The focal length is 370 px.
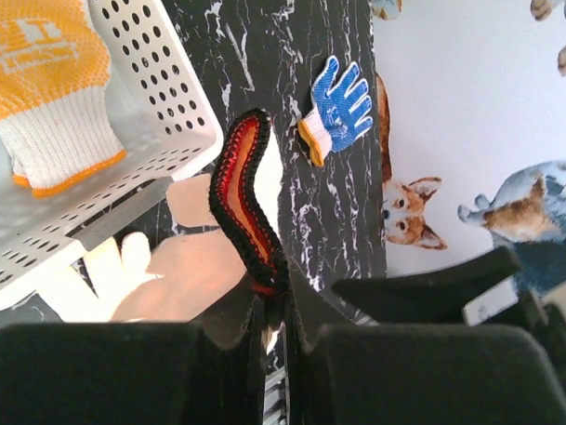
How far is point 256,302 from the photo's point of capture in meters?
0.094

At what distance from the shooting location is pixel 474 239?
0.686m

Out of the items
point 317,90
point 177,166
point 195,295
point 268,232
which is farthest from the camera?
point 317,90

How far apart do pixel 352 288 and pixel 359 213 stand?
1.328ft

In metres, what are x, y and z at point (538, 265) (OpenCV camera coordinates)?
(0.437, 0.091, 0.622)

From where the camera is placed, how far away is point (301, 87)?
527 millimetres

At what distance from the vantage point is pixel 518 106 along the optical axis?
2.034 feet

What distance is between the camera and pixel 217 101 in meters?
0.411

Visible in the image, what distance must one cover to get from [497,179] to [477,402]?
0.725 metres

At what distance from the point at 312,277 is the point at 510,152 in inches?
16.28

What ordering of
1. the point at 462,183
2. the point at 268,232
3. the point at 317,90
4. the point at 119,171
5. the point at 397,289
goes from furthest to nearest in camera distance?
the point at 462,183, the point at 317,90, the point at 119,171, the point at 397,289, the point at 268,232

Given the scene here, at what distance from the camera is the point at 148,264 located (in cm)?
34.2

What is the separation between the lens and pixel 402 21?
0.730m

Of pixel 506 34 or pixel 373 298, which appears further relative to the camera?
pixel 506 34

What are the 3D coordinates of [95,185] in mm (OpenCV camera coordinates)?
(-154, -22, 295)

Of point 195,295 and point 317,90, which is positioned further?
point 317,90

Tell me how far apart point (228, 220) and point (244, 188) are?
12 millimetres

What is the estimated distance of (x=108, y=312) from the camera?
1.034ft

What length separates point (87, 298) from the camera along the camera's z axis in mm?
303

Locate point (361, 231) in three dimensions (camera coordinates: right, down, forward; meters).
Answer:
(0.142, 0.034, 0.658)

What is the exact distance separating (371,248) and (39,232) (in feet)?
1.809

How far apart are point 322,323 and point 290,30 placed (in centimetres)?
51.1

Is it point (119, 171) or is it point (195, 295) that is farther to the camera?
point (195, 295)
